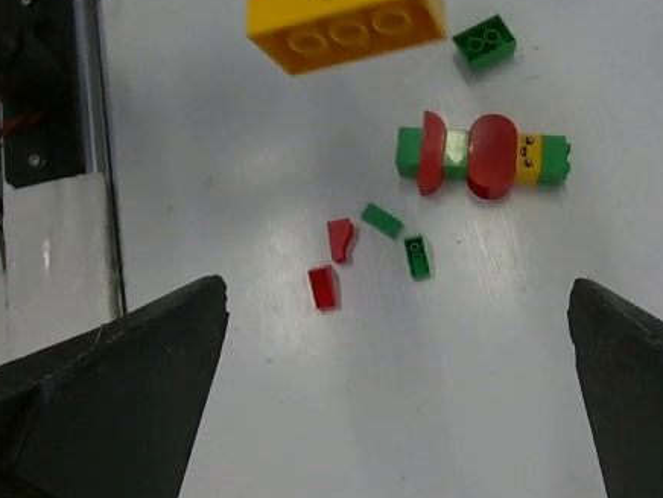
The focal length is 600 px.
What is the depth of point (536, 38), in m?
0.535
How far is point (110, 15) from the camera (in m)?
0.581
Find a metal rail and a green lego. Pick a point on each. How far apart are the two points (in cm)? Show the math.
Metal rail: pixel (85, 84), depth ≈ 55.2 cm
Green lego: pixel (484, 40), depth ≈ 51.6 cm
Difference across the image ≈ 36.8 cm
Depth difference = 55.2 - 51.6 = 3.6 cm
Straight-line distance = sqrt(difference across the image^2 + depth difference^2) = sqrt(36.8^2 + 3.6^2) = 37.0 cm
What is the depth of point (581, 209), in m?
0.488
